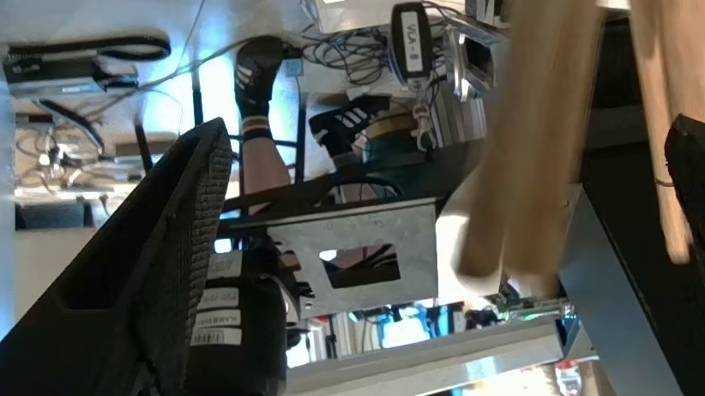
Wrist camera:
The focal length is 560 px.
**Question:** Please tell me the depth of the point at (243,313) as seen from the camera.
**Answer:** 0.370 m

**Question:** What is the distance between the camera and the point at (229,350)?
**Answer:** 0.357 m

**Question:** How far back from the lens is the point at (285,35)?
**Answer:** 1.256 m

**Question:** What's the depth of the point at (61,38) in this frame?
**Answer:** 1.203 m

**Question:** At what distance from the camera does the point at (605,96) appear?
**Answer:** 0.381 m

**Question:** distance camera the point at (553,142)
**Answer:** 0.081 m

